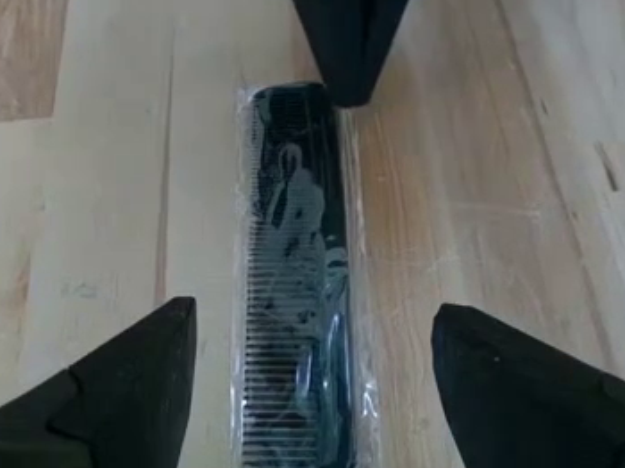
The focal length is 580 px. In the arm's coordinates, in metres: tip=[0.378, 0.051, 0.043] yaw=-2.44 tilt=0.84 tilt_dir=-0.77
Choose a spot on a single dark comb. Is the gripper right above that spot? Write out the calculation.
Single dark comb: at (297, 284)
Going straight down, the gripper lands at: (319, 381)
Error right in the image ~ -0.006 m
Error up in the image ~ 0.027 m
Image right, in the arm's axes = (cos(yaw), sin(yaw)) = (cos(-2.44), sin(-2.44)) = (-0.764, -0.645)
Image up, in the arm's axes = (-sin(yaw), cos(yaw)) = (0.645, -0.764)
Move = error right * image right + error up * image up = -0.006 * (-0.764, -0.645) + 0.027 * (0.645, -0.764) = (0.022, -0.017) m
New position = tip + move = (0.378, 0.051) + (0.022, -0.017) = (0.400, 0.034) m
Distance to move = sqrt(0.022**2 + (-0.017)**2) = 0.028 m
Lined up (within 0.02 m)? 0.028 >= 0.02, so no
